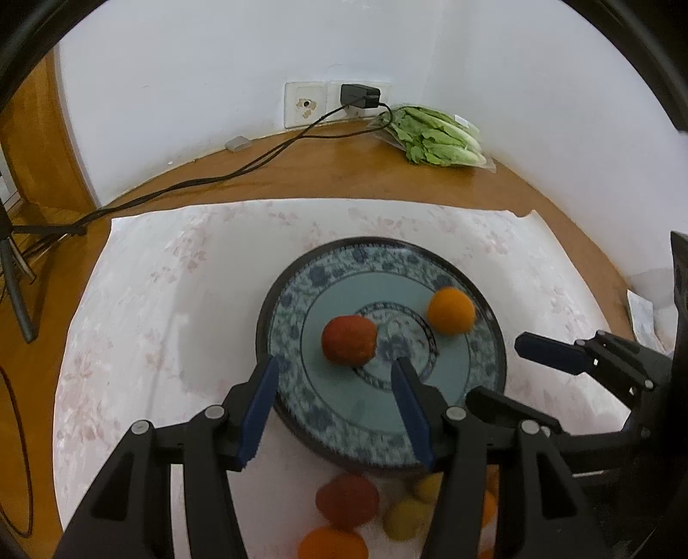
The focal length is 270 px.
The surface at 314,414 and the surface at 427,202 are 0.280 metres apart.
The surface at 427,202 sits 0.306 metres from the camera.
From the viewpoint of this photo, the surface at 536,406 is 0.157 metres away.
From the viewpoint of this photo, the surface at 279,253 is 0.218 metres away.
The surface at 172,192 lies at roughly 0.269 metres from the camera.
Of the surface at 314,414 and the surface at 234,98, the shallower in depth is the surface at 314,414.
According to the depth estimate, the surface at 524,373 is 0.175 metres from the camera.
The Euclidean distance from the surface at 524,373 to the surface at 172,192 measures 0.423 metres.
